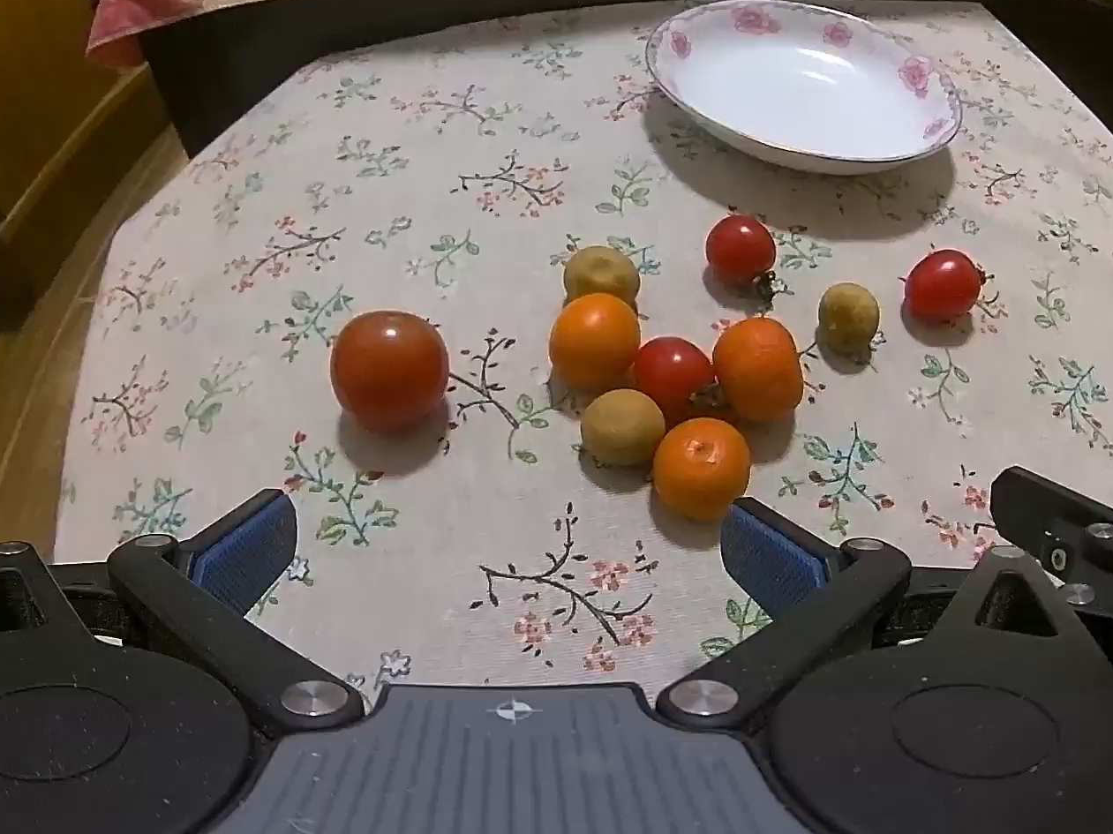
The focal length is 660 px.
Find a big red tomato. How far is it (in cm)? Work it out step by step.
Position in the image: (389, 364)
Edge pixels: (389, 311), (389, 432)
Size in pixels = 432 - 311 = 121 px
True size ≈ 4.0 cm
Distance from the camera = focal length · true size / size in pixels = 660 · 4.0 / 121 = 21.8 cm
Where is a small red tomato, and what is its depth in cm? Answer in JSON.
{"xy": [943, 285], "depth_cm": 21.9}
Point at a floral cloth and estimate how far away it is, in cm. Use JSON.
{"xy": [433, 177], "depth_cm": 32.0}
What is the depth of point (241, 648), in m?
0.067
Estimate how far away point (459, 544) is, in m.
0.201
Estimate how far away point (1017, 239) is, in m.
0.253
